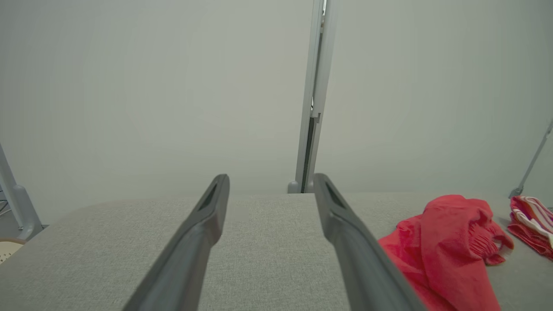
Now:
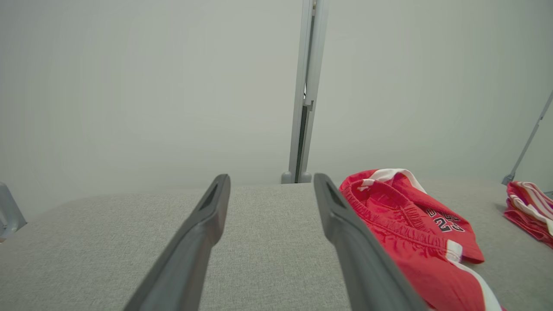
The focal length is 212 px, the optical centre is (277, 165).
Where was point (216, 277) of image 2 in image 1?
[228, 280]
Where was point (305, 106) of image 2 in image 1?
[312, 118]
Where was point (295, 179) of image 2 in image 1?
[302, 189]
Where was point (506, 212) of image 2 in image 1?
[509, 226]
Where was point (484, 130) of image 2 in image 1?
[490, 143]
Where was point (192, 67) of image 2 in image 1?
[205, 81]
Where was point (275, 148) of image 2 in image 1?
[282, 158]
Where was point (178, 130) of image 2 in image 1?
[190, 139]
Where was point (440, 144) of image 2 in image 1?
[445, 156]
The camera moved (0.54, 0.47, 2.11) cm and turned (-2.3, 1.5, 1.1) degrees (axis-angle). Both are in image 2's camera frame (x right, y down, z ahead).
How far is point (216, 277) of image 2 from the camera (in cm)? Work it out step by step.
In image 1: (228, 280)
Lens distortion: small
Without the rotation = (228, 280) rotated by (2.3, -1.5, -1.1) degrees = (225, 271)
Disparity in x = 225 - 216 = 9 px, too small to triangulate
Estimated depth ≈ 24.1 cm
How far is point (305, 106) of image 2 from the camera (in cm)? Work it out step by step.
In image 1: (312, 118)
Lens distortion: small
Without the rotation = (312, 118) rotated by (2.3, -1.5, -1.1) degrees = (306, 109)
Disparity in y = 109 - 106 = 3 px, too small to triangulate
Estimated depth ≈ 72.6 cm
